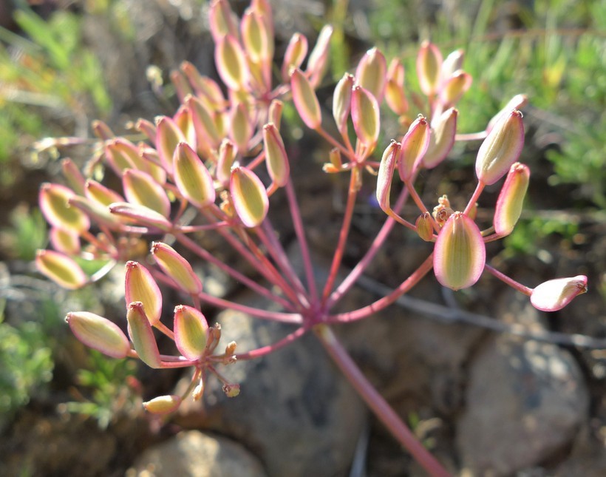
(1) Would you say point (581,357) lies more than 60 cm from where the camera is? (Y/N)
Solution: N
(2) I'm trying to figure out if point (511,123) or point (468,368) is closer to the camera. Which? Answer in a sentence.
Solution: The nearer to the camera, of point (511,123) and point (468,368), is point (511,123).
(3) For this image, is point (327,181) less than 20 cm away from the camera? (Y/N)
Solution: N
